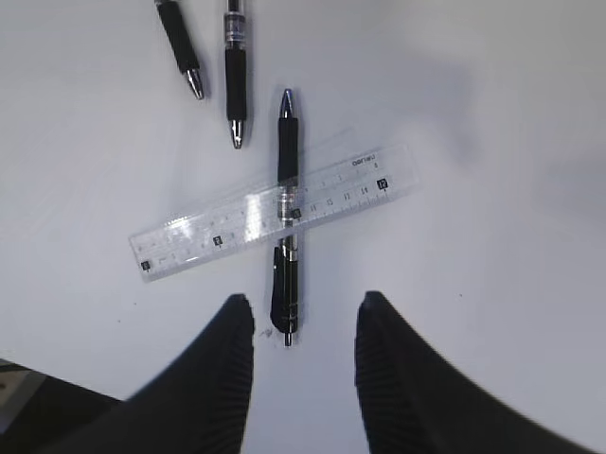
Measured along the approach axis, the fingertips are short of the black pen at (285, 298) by 4.8 inches.
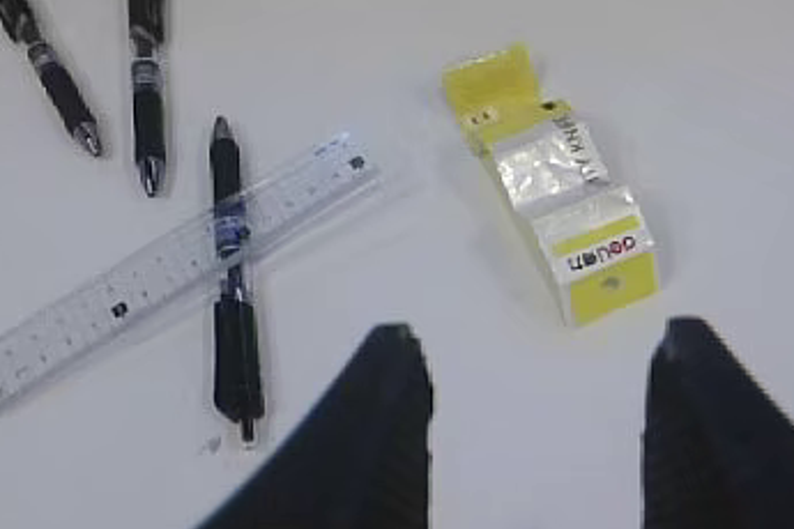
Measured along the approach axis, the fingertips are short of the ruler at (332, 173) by 11.4 inches.
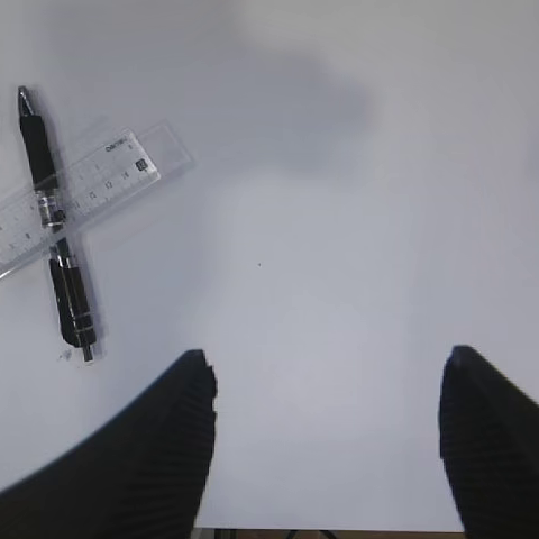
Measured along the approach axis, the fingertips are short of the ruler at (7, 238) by 6.7 inches.
